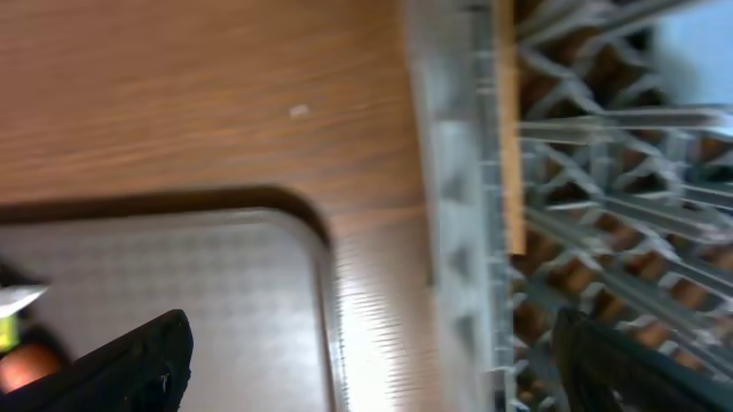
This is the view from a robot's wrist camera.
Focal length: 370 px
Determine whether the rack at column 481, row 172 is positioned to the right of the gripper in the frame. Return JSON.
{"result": true}

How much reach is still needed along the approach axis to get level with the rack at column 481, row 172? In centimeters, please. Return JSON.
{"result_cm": 7.4}

